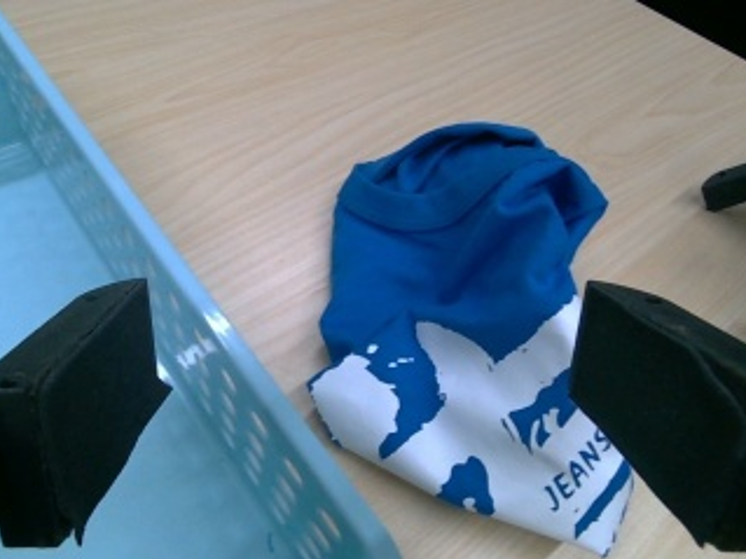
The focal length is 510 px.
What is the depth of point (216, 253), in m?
0.25
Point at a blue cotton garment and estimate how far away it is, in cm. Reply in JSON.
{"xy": [466, 216], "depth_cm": 20.7}
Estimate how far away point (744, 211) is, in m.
0.31
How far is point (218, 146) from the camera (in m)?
0.29
